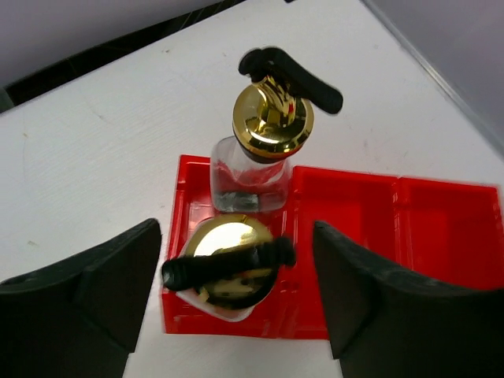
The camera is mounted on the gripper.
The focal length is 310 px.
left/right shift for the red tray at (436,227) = 0.259m right
